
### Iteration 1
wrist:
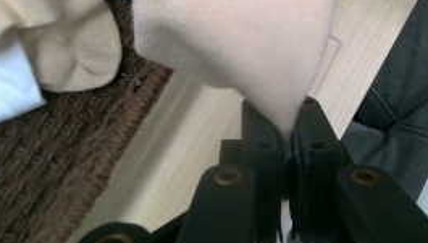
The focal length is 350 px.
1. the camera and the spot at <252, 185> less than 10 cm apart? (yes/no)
Yes.
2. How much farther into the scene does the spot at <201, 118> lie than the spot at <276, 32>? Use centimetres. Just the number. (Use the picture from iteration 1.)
18.8
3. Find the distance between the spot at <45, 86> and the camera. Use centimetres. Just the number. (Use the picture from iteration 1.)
24.0

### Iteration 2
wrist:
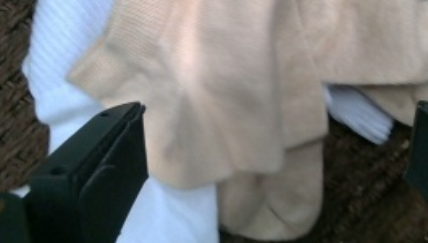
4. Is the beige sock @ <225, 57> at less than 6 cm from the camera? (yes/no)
No.
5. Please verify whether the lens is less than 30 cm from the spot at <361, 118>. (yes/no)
Yes.
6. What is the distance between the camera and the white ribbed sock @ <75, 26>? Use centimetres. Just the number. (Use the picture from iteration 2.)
15.2

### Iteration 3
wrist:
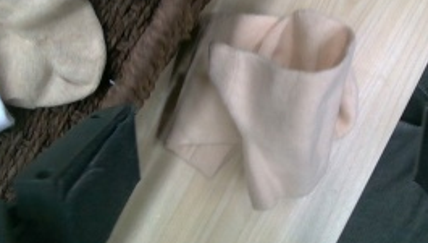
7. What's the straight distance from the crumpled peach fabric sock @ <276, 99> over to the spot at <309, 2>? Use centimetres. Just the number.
9.3
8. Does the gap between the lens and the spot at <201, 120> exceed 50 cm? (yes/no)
No.
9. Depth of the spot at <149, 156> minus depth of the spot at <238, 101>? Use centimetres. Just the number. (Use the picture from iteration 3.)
4.2
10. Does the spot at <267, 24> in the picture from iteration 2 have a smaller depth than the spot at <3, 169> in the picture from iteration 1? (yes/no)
Yes.
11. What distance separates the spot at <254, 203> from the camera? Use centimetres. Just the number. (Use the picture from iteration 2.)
17.6
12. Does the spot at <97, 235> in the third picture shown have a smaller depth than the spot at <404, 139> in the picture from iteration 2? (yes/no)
Yes.
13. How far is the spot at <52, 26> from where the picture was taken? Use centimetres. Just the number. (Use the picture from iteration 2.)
15.1
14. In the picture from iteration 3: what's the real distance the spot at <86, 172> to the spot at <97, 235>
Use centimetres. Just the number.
1.5
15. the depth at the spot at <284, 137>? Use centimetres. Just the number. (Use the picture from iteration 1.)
9.5
